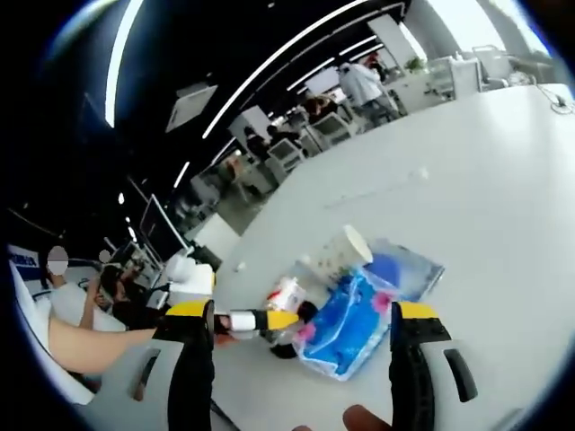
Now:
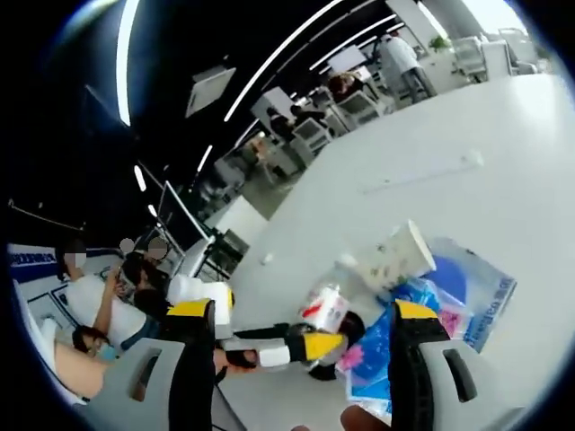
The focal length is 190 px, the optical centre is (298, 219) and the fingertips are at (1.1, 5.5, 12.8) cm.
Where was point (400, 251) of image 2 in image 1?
[337, 247]
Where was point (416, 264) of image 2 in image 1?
[350, 256]
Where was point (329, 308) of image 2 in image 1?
[288, 293]
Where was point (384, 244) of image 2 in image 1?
[328, 243]
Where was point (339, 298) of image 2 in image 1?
[296, 286]
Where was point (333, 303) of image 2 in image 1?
[292, 290]
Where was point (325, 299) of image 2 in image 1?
[285, 286]
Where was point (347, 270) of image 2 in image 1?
[305, 266]
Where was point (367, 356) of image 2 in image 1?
[318, 330]
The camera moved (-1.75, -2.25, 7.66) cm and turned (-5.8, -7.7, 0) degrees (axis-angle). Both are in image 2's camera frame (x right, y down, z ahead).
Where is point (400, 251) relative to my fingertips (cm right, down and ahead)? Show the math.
Match in image 1: (337, 247)
Lens distortion: too large to triangulate
Depth by eye ≈ 18.4 cm
Right of the camera ≈ 11.1 cm
Down from the camera ≈ 3.6 cm
Offset = (right, down, depth) − fingertips = (11.1, 3.6, 18.4) − (1.1, 5.5, 12.8) = (10.0, -1.9, 5.6) cm
Between the fingers? no
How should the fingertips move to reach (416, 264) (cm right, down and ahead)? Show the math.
Match in image 1: (350, 256)
Lens distortion: too large to triangulate
Depth by eye ≈ 17.0 cm
Right of the camera ≈ 12.5 cm
Down from the camera ≈ 4.8 cm
Offset = (right, down, depth) − fingertips = (12.5, 4.8, 17.0) − (1.1, 5.5, 12.8) = (11.4, -0.7, 4.2) cm
Between the fingers? no
